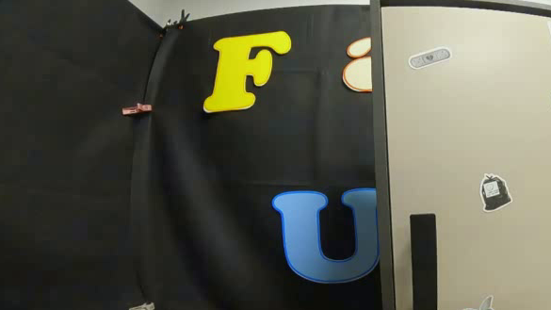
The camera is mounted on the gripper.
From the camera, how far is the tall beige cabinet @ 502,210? It's 27.7 centimetres away.
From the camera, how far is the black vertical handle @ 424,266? It's 30.6 centimetres away.
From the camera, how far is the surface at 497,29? It's 31.3 centimetres away.
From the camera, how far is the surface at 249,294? It's 83.6 centimetres away.
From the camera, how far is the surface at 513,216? It's 26.9 centimetres away.
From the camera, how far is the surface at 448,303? It's 28.6 centimetres away.
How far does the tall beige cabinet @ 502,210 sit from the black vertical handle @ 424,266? Approximately 12.6 centimetres.
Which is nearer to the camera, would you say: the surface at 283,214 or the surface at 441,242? The surface at 441,242 is closest.
